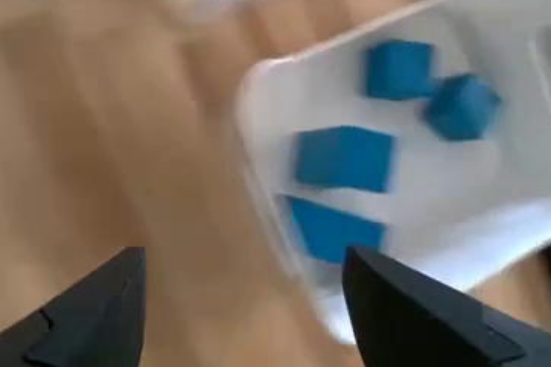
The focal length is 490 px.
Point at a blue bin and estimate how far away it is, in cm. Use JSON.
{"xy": [500, 134], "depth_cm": 32.5}
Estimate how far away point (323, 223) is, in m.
0.28
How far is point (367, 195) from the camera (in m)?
0.31
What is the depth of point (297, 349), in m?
0.31
